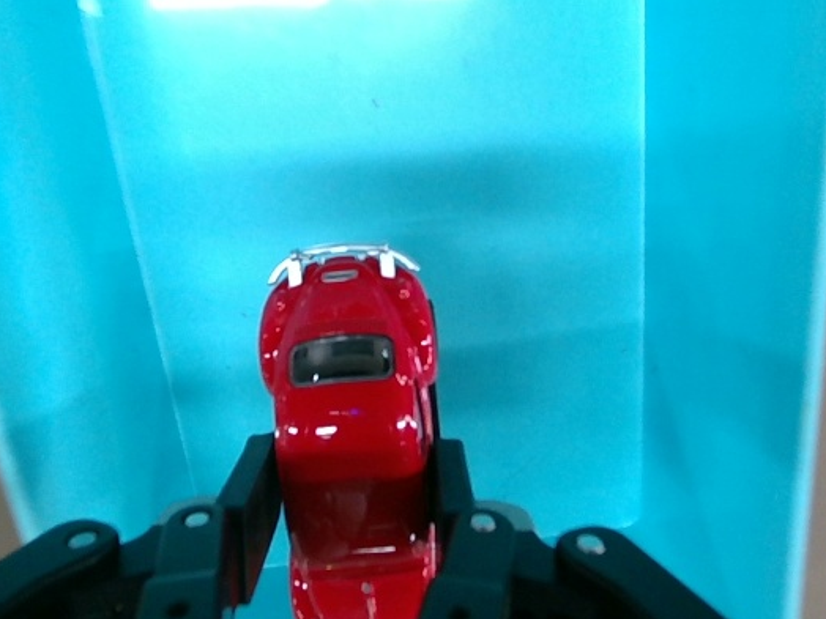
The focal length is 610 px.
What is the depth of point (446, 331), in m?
0.27
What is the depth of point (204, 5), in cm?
23.4
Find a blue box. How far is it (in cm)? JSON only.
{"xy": [565, 85], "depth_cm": 24.6}
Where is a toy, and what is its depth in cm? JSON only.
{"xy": [349, 348], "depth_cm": 14.5}
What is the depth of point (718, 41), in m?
0.20
